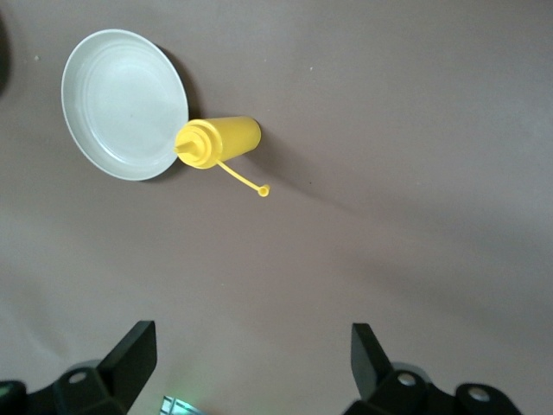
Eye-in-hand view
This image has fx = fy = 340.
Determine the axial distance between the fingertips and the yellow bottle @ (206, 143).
Around 6.4 in.

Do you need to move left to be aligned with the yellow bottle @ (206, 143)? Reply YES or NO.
YES.

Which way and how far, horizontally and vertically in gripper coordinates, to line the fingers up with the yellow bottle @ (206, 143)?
Left: 2.2 in, then up: 4.1 in.

